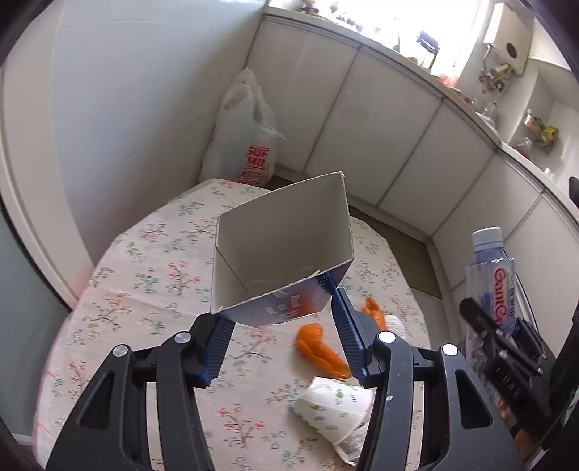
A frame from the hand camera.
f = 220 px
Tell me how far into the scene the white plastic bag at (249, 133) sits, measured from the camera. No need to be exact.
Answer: approx. 0.71 metres
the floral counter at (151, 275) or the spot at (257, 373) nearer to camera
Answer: the spot at (257, 373)
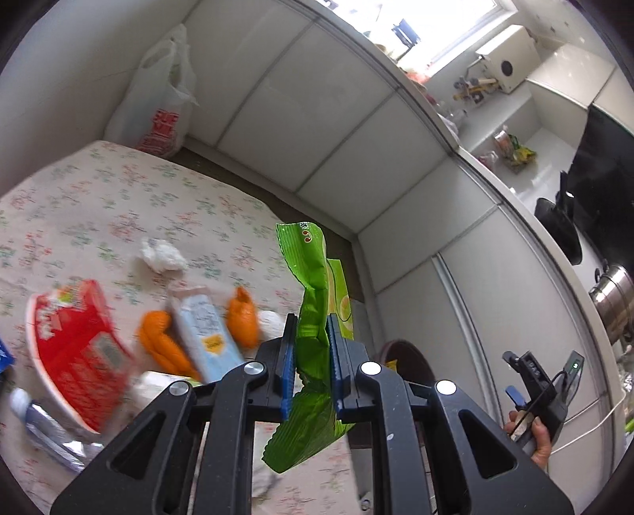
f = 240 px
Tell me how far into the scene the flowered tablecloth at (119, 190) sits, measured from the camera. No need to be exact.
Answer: approx. 0.28 metres
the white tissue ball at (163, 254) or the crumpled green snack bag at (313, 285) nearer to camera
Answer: the crumpled green snack bag
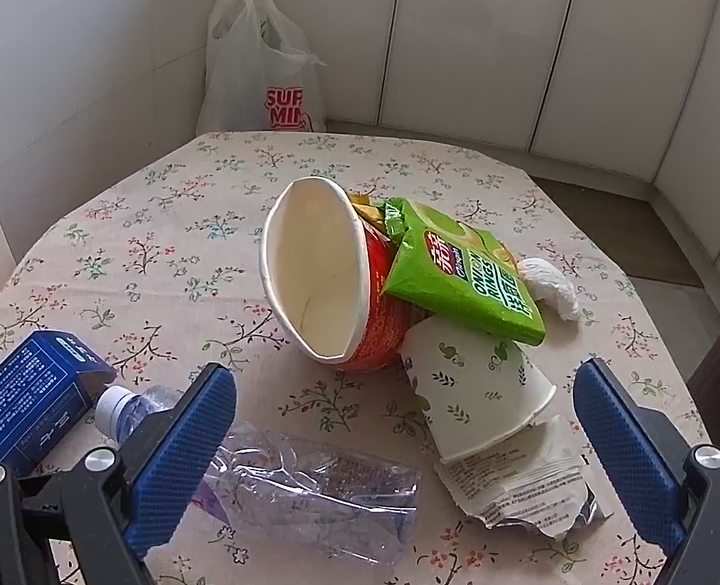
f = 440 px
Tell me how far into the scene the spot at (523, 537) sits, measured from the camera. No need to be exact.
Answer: approx. 0.21 metres
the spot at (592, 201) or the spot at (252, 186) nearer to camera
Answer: the spot at (252, 186)
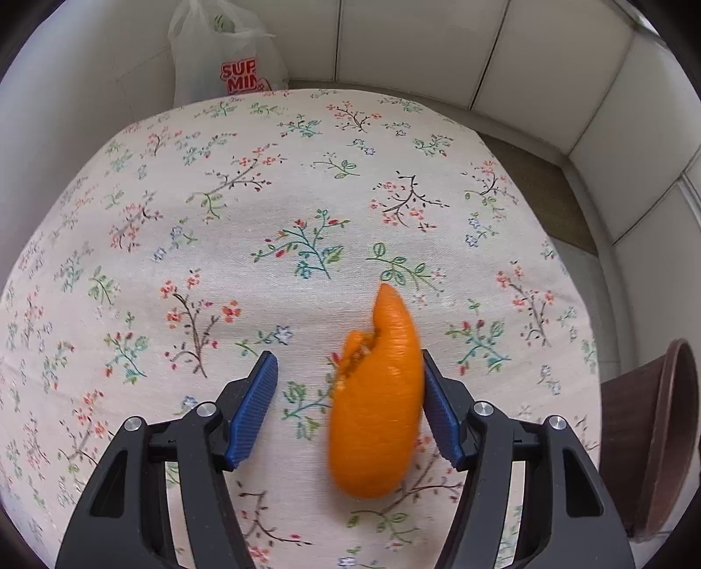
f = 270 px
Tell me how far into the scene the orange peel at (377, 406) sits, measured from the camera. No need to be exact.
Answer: approx. 0.09 metres
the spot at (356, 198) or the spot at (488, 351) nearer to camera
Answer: the spot at (488, 351)
